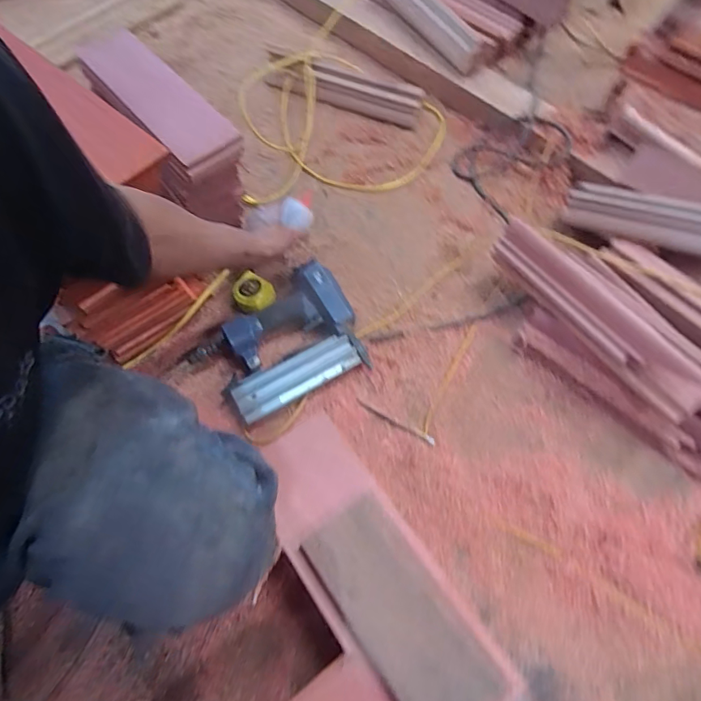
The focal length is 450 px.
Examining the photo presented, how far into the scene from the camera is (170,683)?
543 mm

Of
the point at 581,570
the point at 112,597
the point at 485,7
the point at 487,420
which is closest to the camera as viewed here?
the point at 112,597

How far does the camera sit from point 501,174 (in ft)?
3.104

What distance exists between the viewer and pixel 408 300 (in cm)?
80.4

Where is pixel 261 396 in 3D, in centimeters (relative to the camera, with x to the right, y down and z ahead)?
(-13.5, 7.0, 68.6)

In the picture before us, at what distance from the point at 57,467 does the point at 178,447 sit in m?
0.084

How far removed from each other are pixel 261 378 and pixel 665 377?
1.877ft

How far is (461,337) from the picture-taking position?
76.9cm

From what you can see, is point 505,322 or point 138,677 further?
point 505,322

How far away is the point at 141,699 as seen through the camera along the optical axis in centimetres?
53.2

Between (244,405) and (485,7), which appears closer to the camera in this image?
(244,405)

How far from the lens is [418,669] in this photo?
1.502 feet

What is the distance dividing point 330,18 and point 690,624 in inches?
54.94

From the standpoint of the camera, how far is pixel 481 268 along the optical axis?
84.7 centimetres

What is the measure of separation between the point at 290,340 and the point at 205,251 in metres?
0.236

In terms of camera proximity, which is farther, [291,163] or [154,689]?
[291,163]

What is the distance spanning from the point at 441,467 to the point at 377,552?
19.3 centimetres

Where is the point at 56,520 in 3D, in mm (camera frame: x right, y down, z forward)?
(-189, 109, 291)

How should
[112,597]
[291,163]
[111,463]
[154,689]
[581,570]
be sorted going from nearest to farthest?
[112,597], [111,463], [154,689], [581,570], [291,163]

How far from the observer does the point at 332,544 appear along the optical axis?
1.678 feet

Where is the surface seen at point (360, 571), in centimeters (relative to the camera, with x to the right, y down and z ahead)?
(1.1, 24.4, 50.0)

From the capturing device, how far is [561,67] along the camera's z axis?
3.796ft

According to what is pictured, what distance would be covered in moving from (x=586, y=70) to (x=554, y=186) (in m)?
0.466
